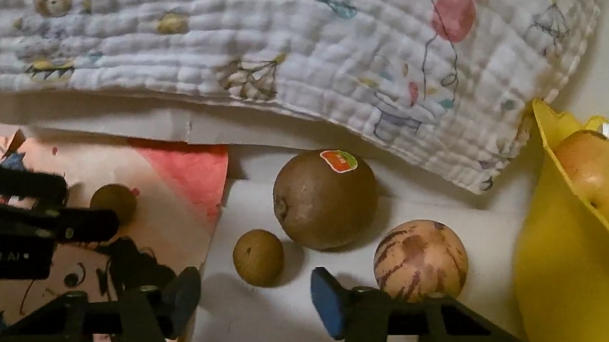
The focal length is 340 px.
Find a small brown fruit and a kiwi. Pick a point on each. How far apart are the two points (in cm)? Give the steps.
Small brown fruit: at (257, 256), depth ≈ 16.5 cm
Kiwi: at (325, 200), depth ≈ 17.1 cm
Difference in the image plane ≈ 4.5 cm
Depth difference = 17.1 - 16.5 = 0.6 cm
Straight-line distance = √(difference in the image plane² + depth difference²) = √(4.5² + 0.6²) = 4.5 cm
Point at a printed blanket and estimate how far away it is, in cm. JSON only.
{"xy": [208, 21], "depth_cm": 15.0}
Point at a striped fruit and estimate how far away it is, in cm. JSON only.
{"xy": [422, 256], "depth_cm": 14.1}
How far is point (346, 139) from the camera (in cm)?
19.5
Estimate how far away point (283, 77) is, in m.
0.16
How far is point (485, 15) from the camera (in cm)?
11.4
